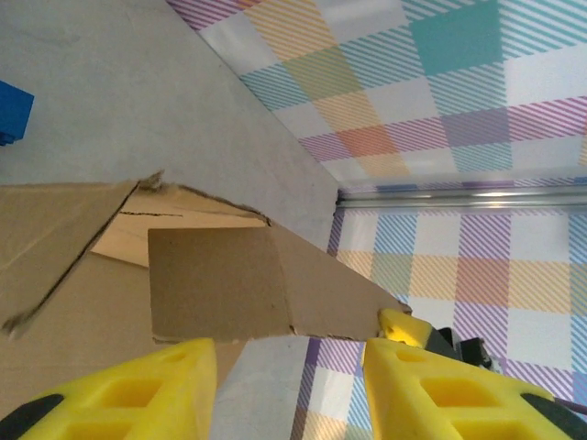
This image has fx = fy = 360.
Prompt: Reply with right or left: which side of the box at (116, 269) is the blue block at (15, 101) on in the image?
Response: Left

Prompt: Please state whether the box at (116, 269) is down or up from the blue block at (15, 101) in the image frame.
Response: Down

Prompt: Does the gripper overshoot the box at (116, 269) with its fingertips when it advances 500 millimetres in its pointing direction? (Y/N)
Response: Y

